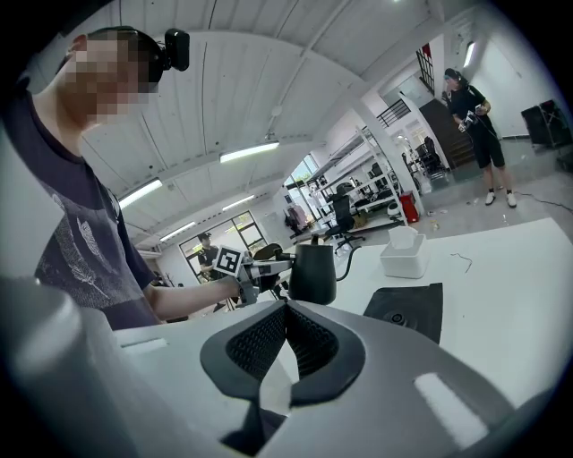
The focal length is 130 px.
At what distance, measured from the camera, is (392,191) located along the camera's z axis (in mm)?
1937

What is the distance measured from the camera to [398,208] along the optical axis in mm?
1995

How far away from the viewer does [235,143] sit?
2.15 meters

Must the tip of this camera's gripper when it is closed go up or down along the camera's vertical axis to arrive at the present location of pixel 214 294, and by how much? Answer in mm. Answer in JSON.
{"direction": "down", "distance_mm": 116}

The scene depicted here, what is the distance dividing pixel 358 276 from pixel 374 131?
2.97 metres

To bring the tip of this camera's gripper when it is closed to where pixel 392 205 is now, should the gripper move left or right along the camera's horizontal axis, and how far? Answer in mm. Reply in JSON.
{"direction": "right", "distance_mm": 2014}

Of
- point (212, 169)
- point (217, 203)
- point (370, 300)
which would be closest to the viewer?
point (370, 300)

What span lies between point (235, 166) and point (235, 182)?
2.394 ft

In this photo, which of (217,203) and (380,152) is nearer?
(380,152)

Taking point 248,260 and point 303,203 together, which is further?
point 303,203

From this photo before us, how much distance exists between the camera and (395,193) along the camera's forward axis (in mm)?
1915

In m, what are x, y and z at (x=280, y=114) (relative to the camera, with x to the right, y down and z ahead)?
(-0.114, -2.090, 1.980)

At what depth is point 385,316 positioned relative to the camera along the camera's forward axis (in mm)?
216

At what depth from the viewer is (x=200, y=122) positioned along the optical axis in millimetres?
1339

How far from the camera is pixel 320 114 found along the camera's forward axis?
94.64 inches

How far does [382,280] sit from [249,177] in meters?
4.06

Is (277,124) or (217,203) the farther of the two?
(217,203)

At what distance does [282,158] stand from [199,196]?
2.52 m

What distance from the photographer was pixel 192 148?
1690 millimetres

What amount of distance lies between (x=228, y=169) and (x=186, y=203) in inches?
56.98

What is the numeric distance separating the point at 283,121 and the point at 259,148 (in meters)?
0.77

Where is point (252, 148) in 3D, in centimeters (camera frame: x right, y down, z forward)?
(-58.8, -140.6, 202.6)

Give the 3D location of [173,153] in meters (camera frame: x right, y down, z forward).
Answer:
(-1.710, -1.178, 1.509)

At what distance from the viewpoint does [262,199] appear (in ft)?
16.16

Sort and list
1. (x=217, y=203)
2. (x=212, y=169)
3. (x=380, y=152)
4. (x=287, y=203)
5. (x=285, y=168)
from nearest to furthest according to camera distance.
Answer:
(x=380, y=152) → (x=212, y=169) → (x=217, y=203) → (x=285, y=168) → (x=287, y=203)

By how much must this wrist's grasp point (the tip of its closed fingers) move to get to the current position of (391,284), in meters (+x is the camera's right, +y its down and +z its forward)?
(0.305, 0.099, 0.209)

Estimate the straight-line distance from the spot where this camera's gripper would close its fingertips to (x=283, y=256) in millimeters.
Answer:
256
